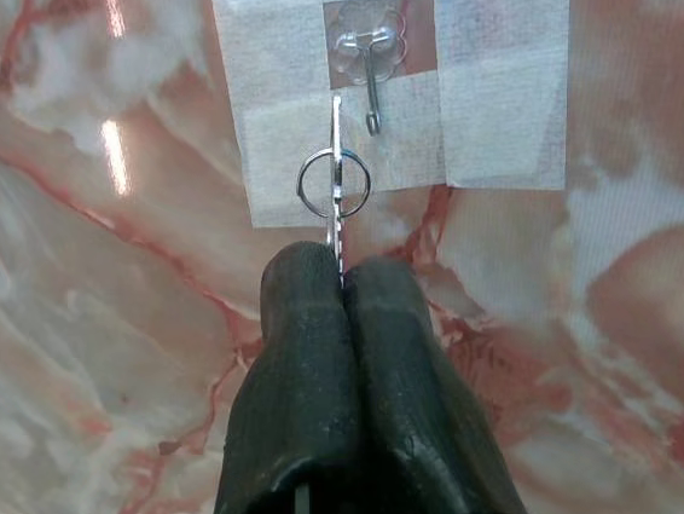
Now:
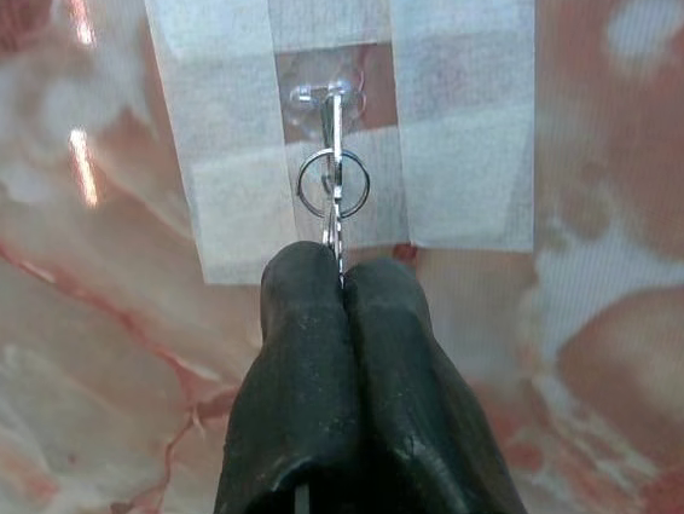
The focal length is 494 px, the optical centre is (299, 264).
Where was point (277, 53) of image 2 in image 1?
[325, 3]
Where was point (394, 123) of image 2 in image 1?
[434, 68]
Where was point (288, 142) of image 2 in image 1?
[333, 88]
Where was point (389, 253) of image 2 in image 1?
[426, 195]
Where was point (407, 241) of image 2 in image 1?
[444, 182]
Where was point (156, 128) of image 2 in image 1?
[211, 78]
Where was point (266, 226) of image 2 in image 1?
[311, 170]
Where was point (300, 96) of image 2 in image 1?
[346, 42]
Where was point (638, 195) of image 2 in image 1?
[669, 131]
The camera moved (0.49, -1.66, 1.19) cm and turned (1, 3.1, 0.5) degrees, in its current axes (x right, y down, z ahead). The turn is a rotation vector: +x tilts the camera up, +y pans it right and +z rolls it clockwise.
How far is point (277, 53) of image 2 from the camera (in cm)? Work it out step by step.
Match in image 1: (325, 3)
Lens distortion: small
Corrected for the turn = (325, 3) rotated by (-1, -3.1, -0.5) degrees = (296, 14)
Disparity in y = 14 - 53 = -39 px
Pixels from centre = 14 - 264 = -250 px
Depth = (focal length * move down - pixels from centre * move ahead) / disparity = (494 * (-1.66) - (-250) * 1.19) / (-39) = (-820.04 - (-297.5)) / (-39) = -522.54 / (-39) = 13.4 cm
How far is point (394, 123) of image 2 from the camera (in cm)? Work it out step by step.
Match in image 1: (434, 68)
Lens distortion: small
Corrected for the turn = (434, 68) rotated by (-1, -3.1, -0.5) degrees = (403, 79)
Disparity in y = 79 - 123 = -44 px
Pixels from centre = 79 - 264 = -185 px
Depth = (focal length * move down - pixels from centre * move ahead) / disparity = (494 * (-1.66) - (-185) * 1.19) / (-44) = (-820.04 - (-220.15)) / (-44) = -599.89 / (-44) = 13.6 cm
